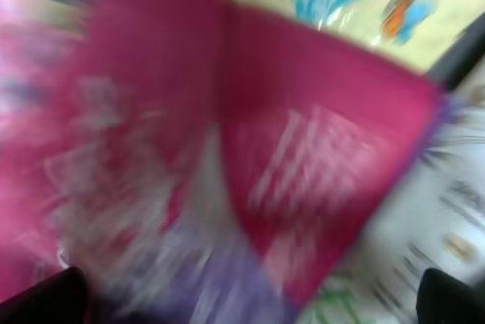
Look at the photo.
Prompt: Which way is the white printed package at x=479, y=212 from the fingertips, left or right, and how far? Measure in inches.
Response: About 3.5 inches to the right, I think.

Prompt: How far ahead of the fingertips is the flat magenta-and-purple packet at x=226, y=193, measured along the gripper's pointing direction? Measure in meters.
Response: Approximately 0.032 meters.

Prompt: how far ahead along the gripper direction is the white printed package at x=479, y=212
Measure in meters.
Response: 0.030 meters forward.

